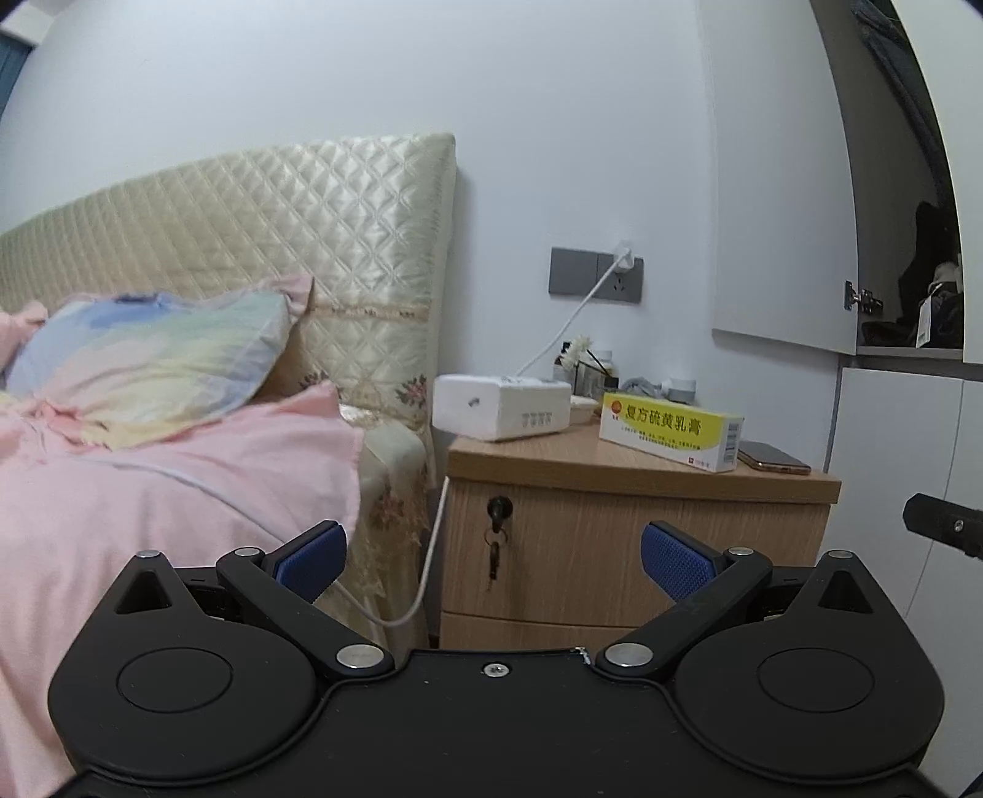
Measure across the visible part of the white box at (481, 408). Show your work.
True size ≈ 15.4 cm
Edges: (432, 406), (570, 412)
Size in the image = sqrt((570 - 432)^2 + (412 - 406)^2) = 138 px
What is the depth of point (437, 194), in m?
0.70
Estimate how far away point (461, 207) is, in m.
0.78
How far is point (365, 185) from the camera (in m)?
0.67
